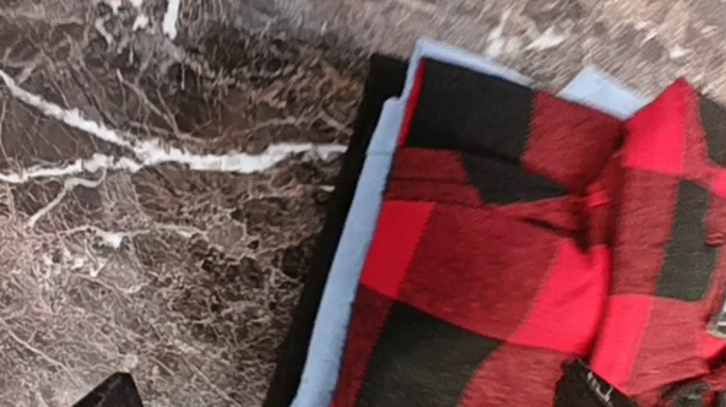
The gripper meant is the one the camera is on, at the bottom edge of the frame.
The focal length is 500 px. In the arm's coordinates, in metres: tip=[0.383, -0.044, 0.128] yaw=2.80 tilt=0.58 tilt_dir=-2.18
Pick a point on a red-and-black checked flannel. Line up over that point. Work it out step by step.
Red-and-black checked flannel: pixel (551, 232)
Spot straight below the gripper: (315, 331)
Gap right in the picture ≈ 0.064 m
Gap up in the picture ≈ 0.032 m
Picture right, in the arm's axes = (cos(yaw), sin(yaw)) = (cos(2.80), sin(2.80)) = (-0.942, 0.335)
Picture up, in the arm's axes = (-sin(yaw), cos(yaw)) = (-0.335, -0.942)
Move = gap right * picture right + gap up * picture up = 0.064 * (-0.942, 0.335) + 0.032 * (-0.335, -0.942) = (-0.071, -0.009) m
New position = tip + move = (0.383, -0.044) + (-0.071, -0.009) = (0.312, -0.053) m
Distance to move = sqrt((-0.071)^2 + (-0.009)^2) = 0.072 m
Lined up to begin with (within 0.02 m)? 0.072 >= 0.02, so no
